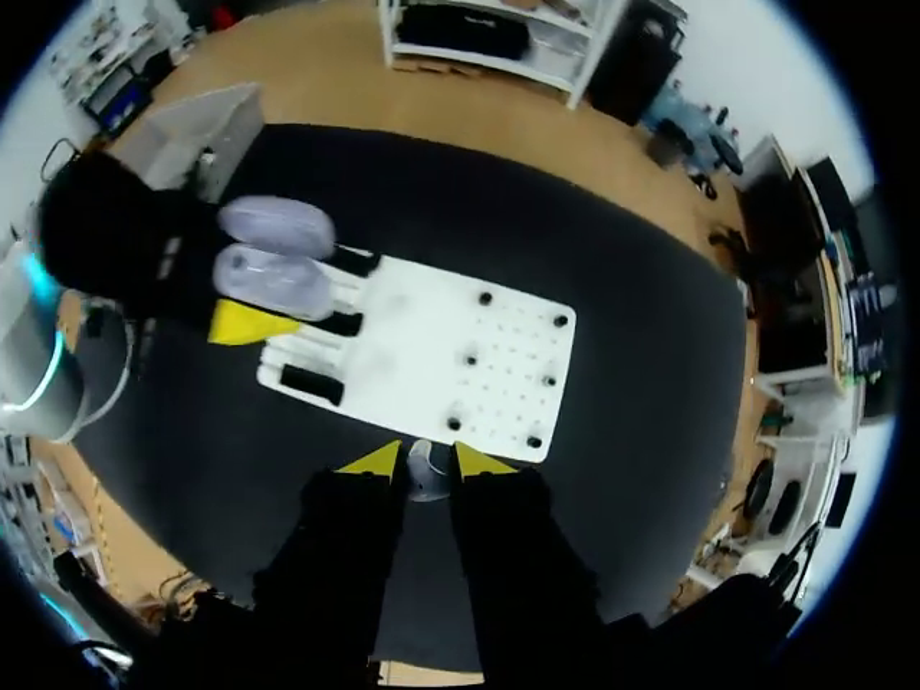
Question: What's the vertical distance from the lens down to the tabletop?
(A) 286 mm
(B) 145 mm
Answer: A

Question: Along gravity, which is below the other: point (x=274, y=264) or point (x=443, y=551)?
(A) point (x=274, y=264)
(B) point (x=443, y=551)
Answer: B

